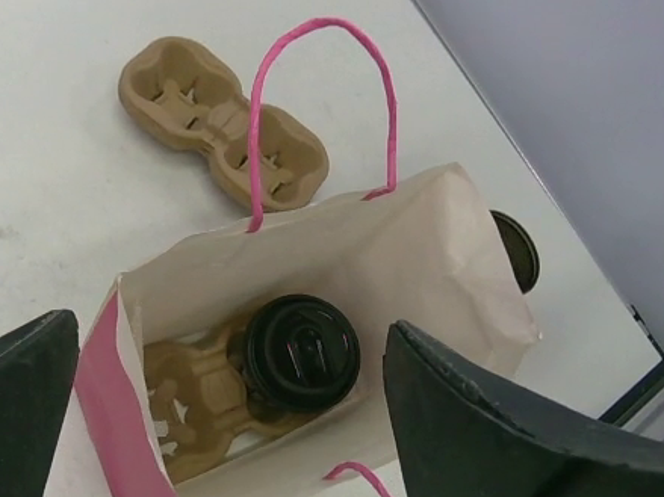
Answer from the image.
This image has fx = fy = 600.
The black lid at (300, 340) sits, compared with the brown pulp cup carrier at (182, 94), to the right in the photo.
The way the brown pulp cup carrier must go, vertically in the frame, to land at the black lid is down.
